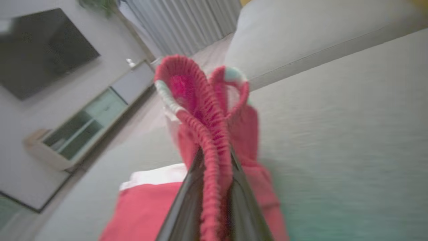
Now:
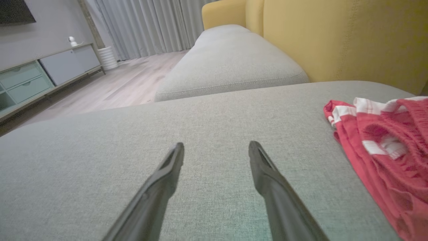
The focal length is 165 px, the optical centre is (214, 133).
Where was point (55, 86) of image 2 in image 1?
[128, 105]
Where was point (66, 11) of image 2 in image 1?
[119, 38]
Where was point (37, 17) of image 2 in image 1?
[100, 51]
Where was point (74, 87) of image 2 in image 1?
[141, 102]
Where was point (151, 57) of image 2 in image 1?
[196, 54]
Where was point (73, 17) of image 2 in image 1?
[125, 41]
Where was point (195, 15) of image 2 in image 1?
out of view
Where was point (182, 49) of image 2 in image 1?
[223, 36]
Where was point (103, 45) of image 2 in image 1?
[154, 58]
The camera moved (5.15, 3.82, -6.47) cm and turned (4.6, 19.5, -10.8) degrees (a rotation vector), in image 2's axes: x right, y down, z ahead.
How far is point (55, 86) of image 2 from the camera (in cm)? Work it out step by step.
Match in image 1: (128, 105)
Lens distortion: too large to triangulate
Depth ≈ 185.7 cm
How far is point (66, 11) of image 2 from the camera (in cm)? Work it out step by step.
Match in image 1: (119, 38)
Lens distortion: too large to triangulate
Depth ≈ 234.7 cm
